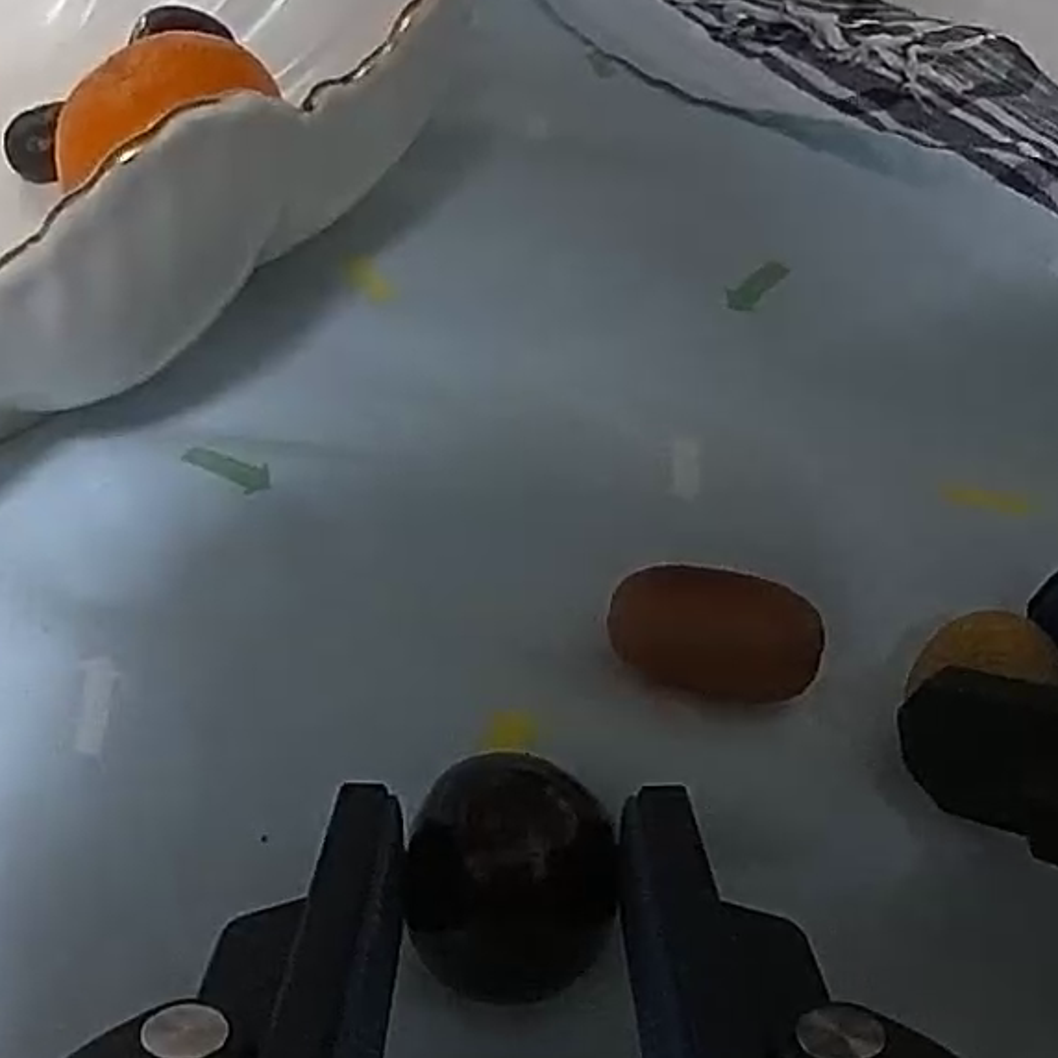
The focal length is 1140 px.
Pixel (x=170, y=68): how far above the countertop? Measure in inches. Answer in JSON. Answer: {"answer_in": 1.6}
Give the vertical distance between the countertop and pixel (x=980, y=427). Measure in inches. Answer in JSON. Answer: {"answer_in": 0.0}
